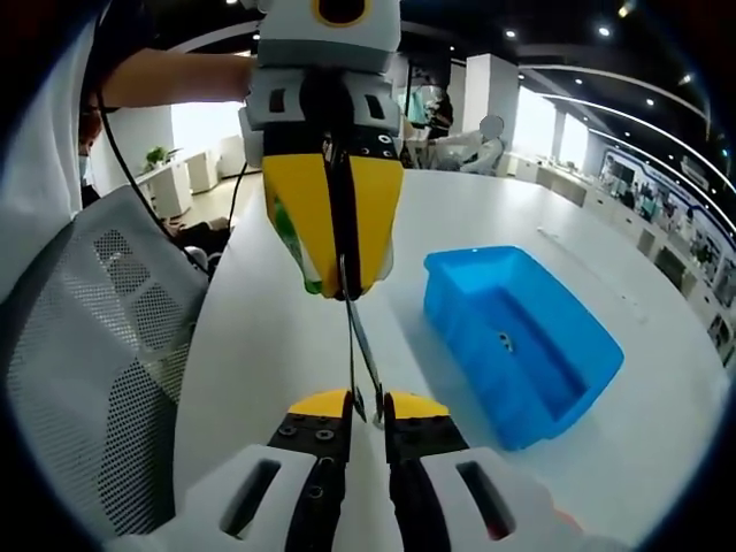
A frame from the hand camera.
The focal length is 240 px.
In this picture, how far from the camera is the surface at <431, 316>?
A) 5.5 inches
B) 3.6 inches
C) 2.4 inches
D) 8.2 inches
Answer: D
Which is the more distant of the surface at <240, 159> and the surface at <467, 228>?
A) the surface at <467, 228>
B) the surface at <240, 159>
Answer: B
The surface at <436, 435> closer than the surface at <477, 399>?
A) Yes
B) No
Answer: A
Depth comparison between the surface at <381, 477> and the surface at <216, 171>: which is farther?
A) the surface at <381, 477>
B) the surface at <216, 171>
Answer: B
